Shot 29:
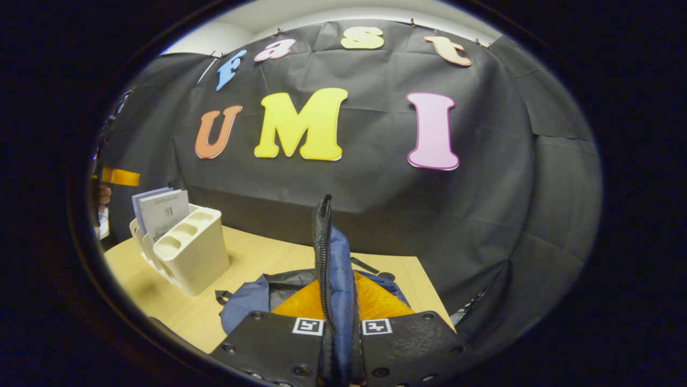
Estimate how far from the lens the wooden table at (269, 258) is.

~49.4 centimetres.

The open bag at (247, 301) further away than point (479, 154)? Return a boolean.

False

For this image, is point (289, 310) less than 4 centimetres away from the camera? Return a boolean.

False

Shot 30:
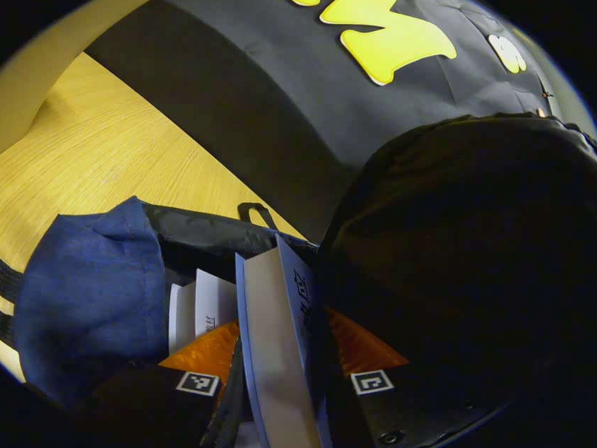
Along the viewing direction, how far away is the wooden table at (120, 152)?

~19.2 centimetres.

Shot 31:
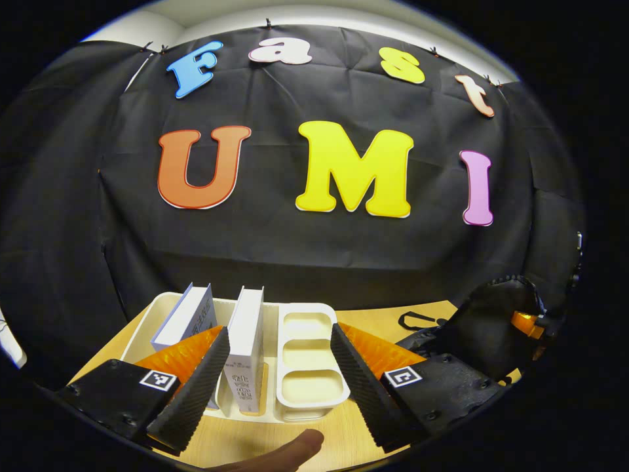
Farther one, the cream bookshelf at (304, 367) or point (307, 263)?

Point (307, 263).

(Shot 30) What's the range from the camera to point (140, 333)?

~9.4 centimetres.

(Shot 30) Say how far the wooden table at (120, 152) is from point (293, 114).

~27.5 centimetres.

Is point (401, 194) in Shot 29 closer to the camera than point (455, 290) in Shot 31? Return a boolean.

True

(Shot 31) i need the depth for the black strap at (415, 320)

~59.0 centimetres.

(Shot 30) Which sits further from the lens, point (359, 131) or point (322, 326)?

Point (359, 131).

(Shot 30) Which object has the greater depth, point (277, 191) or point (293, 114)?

Point (277, 191).

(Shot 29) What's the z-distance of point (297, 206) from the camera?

~57.5 centimetres.

